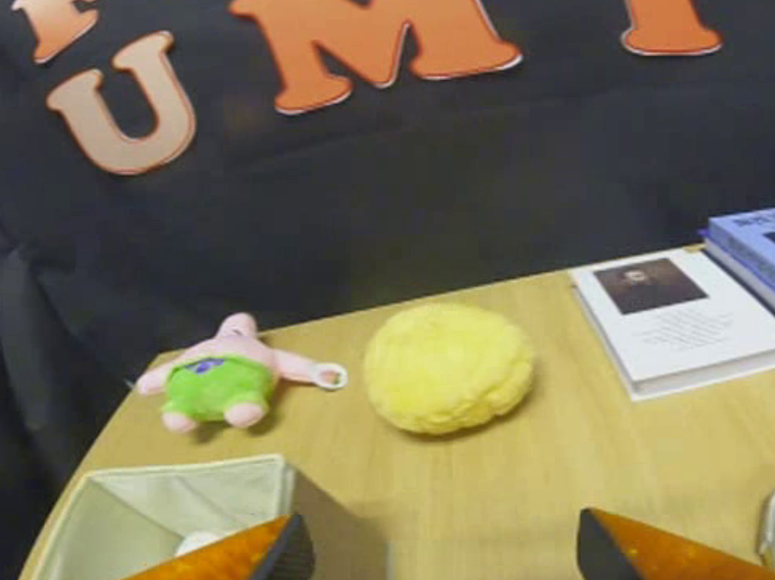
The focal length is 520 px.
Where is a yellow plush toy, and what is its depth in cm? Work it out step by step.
Location: (452, 352)
Endpoints: (364, 368), (533, 368)
Size in the image = 533 − 364 = 169 px
Physical size ≈ 14.8 cm
Distance = focal length × physical size / size in the image = 520 × 14.8 / 169 = 45.5 cm
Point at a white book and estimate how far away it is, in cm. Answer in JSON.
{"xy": [686, 329], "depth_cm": 49.6}
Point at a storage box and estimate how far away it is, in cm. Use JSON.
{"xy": [126, 512], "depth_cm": 32.3}
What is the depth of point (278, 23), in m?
0.598
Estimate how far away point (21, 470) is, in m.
0.754
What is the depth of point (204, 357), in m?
0.523
